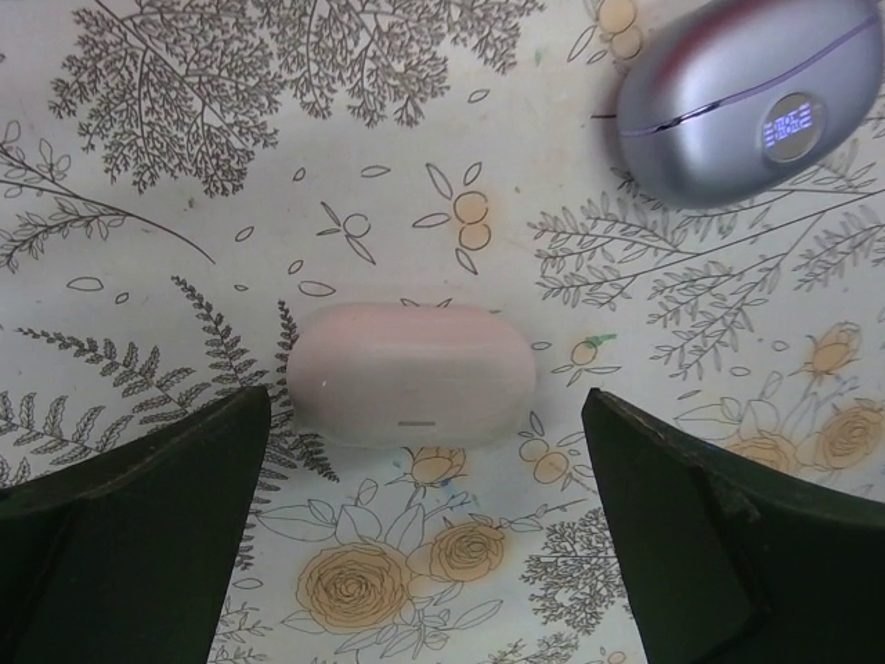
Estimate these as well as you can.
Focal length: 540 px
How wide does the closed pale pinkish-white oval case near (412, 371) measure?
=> 3.8cm
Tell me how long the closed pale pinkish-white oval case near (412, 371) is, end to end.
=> 6.7cm
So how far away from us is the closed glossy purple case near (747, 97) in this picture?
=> 12.2cm
